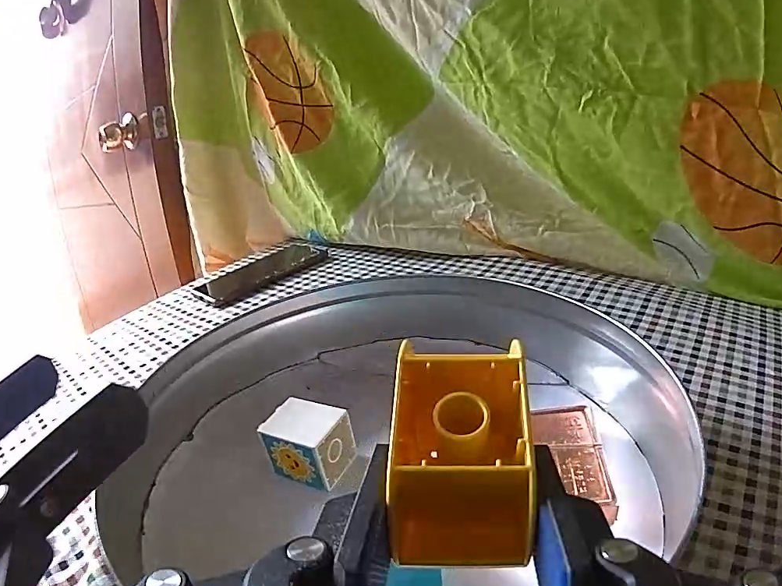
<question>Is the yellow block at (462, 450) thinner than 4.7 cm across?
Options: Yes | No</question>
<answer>Yes</answer>
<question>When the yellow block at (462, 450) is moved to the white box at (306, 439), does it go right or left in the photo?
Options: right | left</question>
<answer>left</answer>
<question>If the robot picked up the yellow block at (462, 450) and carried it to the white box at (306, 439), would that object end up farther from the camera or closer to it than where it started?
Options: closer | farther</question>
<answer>farther</answer>
